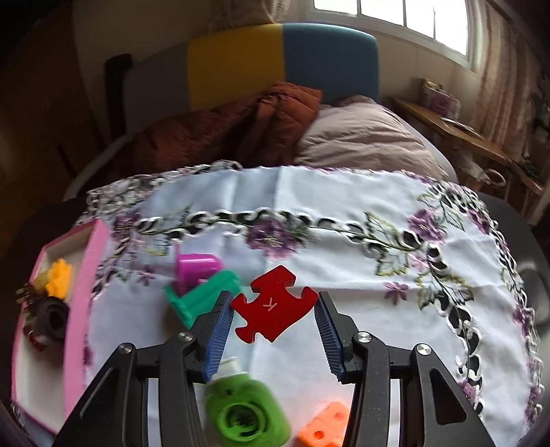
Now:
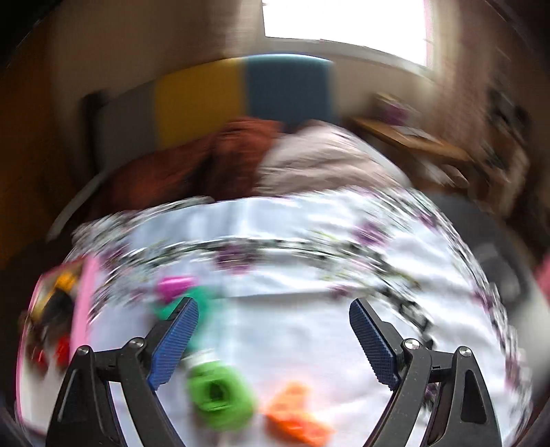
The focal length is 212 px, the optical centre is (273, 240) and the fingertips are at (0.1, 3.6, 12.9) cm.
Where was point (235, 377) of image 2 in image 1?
[267, 395]
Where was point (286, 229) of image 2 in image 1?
[335, 207]
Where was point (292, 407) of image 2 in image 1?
[332, 435]
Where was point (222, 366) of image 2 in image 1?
[252, 381]
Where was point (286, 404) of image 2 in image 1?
[325, 431]
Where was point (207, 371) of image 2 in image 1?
[234, 387]
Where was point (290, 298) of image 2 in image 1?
[339, 295]
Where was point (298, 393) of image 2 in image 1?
[340, 418]
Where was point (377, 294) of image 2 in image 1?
[433, 298]
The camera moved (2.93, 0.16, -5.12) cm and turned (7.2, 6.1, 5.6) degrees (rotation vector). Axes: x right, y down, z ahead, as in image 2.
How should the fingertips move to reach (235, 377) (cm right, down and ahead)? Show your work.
In image 1: (267, 395)
Lens distortion: too large to triangulate
Depth by eye ~ 14.7 cm
Right of the camera ~ -3.2 cm
Down from the camera ~ 11.3 cm
Offset = (right, down, depth) - fingertips = (-3.2, 11.3, 14.7) - (0.1, 3.6, 12.9) = (-3.3, 7.7, 1.8) cm
If I closed now, would that point be between the fingertips? no
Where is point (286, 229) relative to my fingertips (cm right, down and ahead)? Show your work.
In image 1: (335, 207)
Lens distortion: too large to triangulate
Depth by eye ~ 33.0 cm
Right of the camera = (x - centre x) * depth / focal length = (286 - 273) * 33.0 / 212 = 2.0 cm
Down from the camera = (y - centre y) * depth / focal length = (229 - 240) * 33.0 / 212 = -1.7 cm
Offset = (right, down, depth) - fingertips = (2.0, -1.7, 33.0) - (0.1, 3.6, 12.9) = (1.9, -5.3, 20.1) cm
If I closed now, would that point be between the fingertips? no
